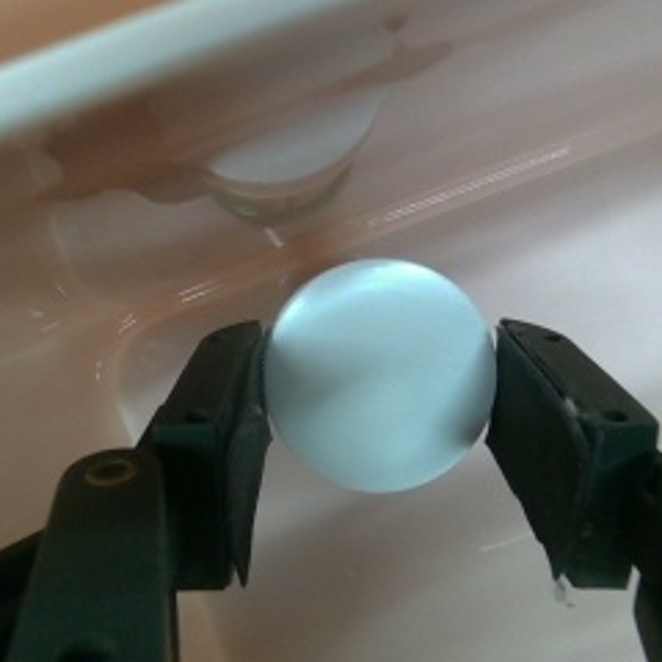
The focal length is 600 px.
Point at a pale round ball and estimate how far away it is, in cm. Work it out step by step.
Position in the image: (382, 373)
Opposite edges: (380, 260), (380, 492)
Span in the image = 492 - 260 = 232 px
Physical span ≈ 3.8 cm
Depth = focal length × physical span / span in the image = 600 × 3.8 / 232 = 9.8 cm
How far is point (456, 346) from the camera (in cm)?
9.6
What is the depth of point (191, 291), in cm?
15.3
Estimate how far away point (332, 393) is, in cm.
9.6
